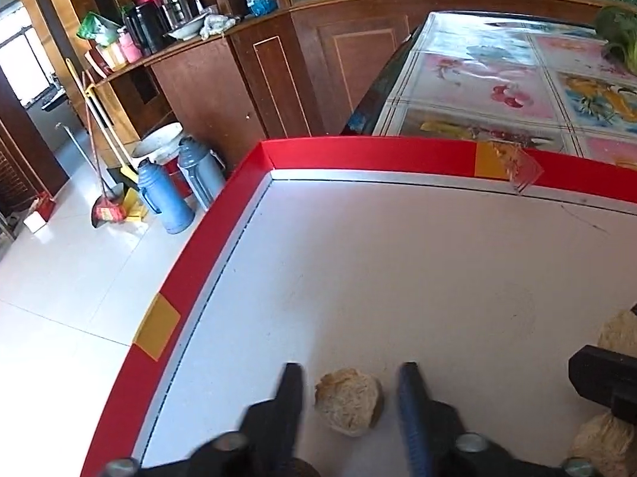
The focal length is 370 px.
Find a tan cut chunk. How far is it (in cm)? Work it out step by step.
Location: (347, 394)
Edge pixels: (315, 388), (380, 413)
Size in the image = √((380 − 315)² + (413 − 388)²) = 70 px
Physical size ≈ 2.3 cm
Depth = focal length × physical size ÷ size in the image = 370 × 2.3 ÷ 70 = 12.2 cm
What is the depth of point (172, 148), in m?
1.39
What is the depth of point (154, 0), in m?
1.05
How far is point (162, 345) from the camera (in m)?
0.14
